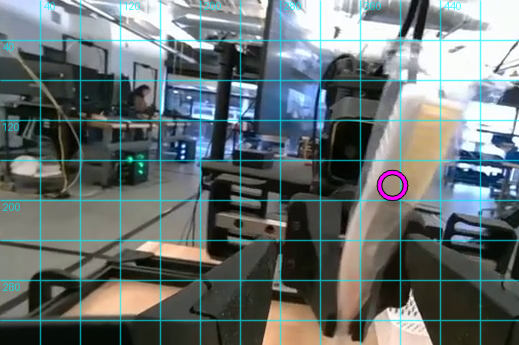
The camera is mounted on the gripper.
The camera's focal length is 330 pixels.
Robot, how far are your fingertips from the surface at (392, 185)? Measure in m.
approx. 0.028 meters
